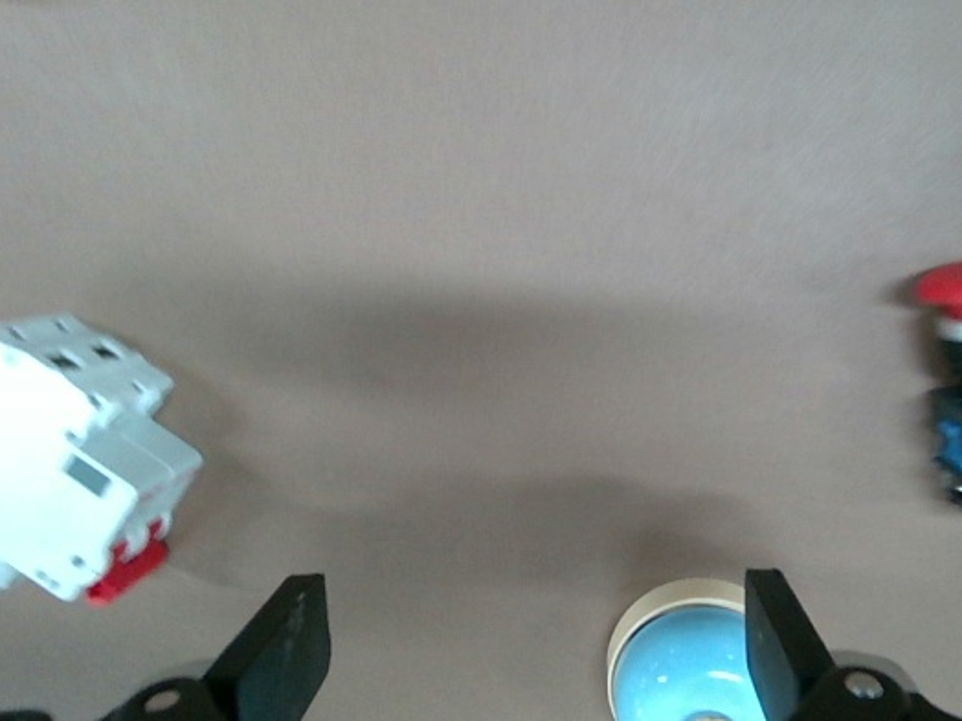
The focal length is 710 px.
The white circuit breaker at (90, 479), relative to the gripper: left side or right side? left
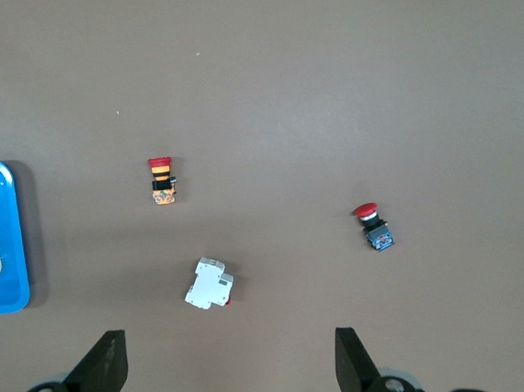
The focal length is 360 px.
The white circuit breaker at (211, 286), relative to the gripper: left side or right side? left
